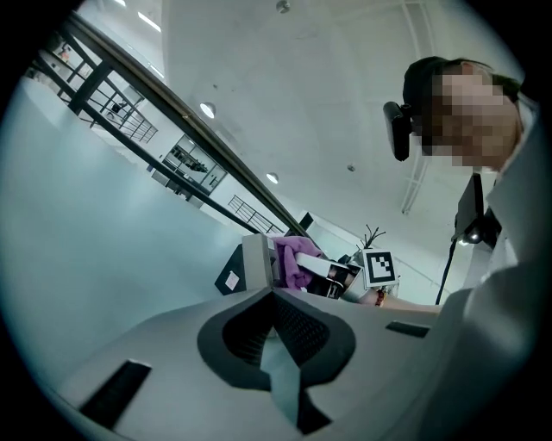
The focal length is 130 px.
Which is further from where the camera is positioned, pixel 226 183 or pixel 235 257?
pixel 226 183

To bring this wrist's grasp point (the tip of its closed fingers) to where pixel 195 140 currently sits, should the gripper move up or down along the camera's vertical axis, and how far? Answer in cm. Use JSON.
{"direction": "up", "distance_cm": 36.3}

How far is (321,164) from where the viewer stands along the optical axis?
3.398m

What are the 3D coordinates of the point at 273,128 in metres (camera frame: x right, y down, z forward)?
(-0.081, -2.650, 3.304)

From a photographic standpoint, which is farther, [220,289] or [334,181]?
[334,181]

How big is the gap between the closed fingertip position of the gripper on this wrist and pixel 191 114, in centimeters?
60.1

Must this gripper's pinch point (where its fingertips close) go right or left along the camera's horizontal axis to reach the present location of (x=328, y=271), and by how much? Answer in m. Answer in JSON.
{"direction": "right", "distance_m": 0.083}

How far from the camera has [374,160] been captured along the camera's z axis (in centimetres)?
235.2

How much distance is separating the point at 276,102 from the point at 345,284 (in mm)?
3824

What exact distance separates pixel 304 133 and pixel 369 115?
1.603 m

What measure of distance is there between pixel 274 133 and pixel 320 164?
1639mm

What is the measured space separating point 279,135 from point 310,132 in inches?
39.92

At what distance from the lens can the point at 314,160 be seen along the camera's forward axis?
3.427m

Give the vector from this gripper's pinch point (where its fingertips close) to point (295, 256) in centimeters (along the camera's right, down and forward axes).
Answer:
(3.0, 1.9, 14.7)

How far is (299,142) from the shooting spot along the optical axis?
3240 millimetres

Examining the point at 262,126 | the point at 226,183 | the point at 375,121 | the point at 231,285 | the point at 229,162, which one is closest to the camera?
the point at 231,285

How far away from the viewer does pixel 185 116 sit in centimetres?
33.8

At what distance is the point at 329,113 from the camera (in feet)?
7.107

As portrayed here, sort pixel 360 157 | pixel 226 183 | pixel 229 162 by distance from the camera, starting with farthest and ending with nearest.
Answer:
pixel 226 183 → pixel 360 157 → pixel 229 162

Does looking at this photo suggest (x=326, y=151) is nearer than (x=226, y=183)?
Yes

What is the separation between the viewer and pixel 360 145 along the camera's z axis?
91.66 inches

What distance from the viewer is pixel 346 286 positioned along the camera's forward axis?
203mm

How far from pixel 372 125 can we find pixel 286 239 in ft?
9.990

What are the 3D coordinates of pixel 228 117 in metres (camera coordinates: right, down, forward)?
(-1.654, -3.586, 3.689)

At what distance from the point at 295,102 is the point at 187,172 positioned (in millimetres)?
6061

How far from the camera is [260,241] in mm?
163

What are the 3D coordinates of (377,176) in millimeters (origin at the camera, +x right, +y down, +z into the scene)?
(2412, -1065, 2584)
